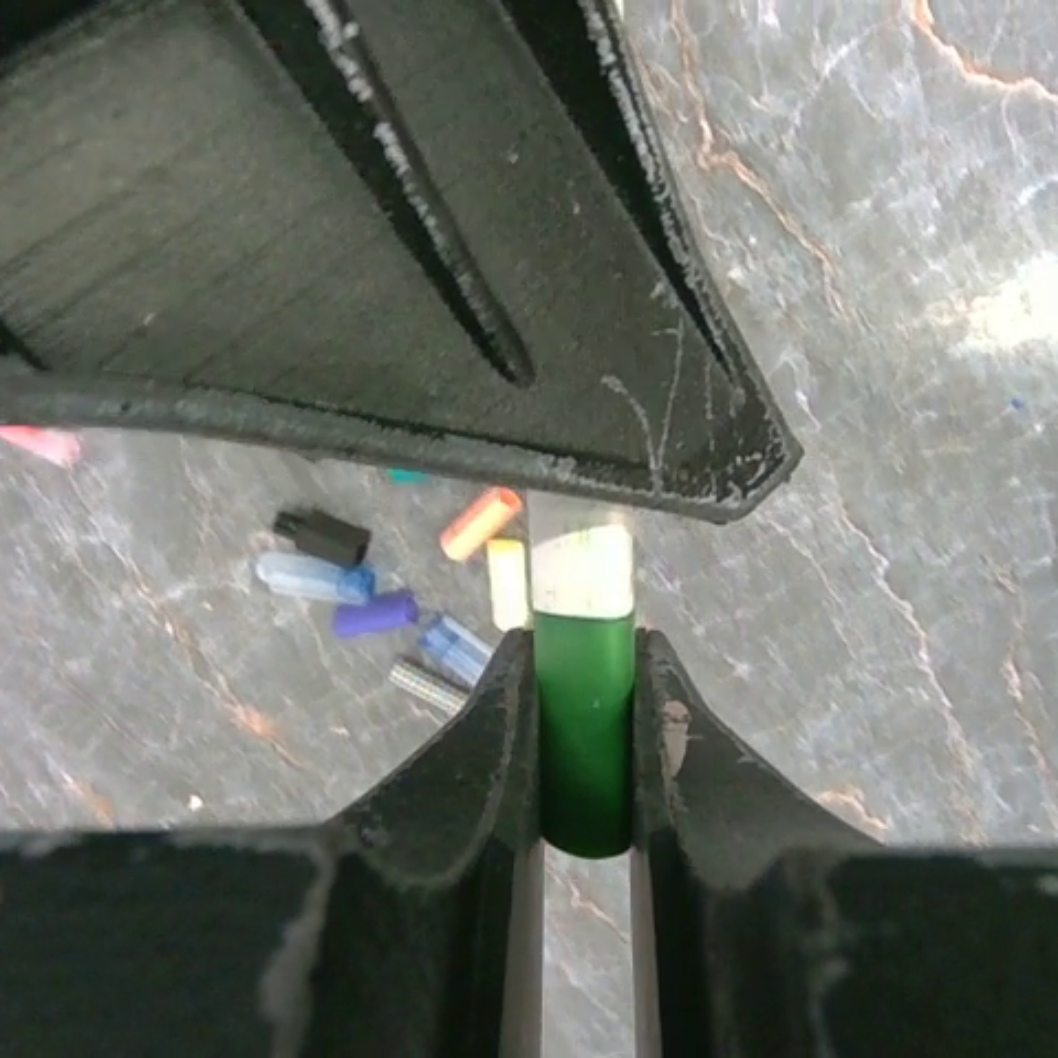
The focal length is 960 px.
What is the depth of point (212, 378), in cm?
8.0
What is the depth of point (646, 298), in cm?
10.1
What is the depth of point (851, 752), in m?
0.343
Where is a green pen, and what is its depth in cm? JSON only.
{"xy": [578, 530], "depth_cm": 11.1}
